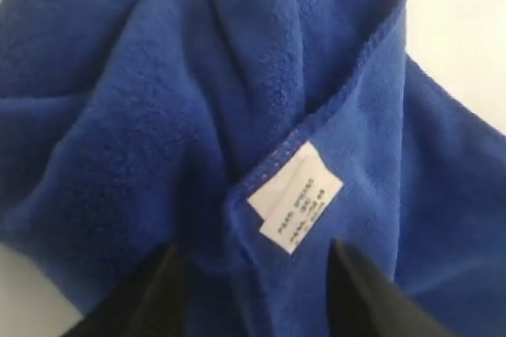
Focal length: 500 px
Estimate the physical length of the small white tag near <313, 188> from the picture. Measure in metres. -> 0.028 metres
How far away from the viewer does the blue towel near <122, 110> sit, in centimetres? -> 12.5 centimetres
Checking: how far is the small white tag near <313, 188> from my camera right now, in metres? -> 0.150 metres
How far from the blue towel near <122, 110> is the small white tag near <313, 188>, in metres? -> 0.060 metres
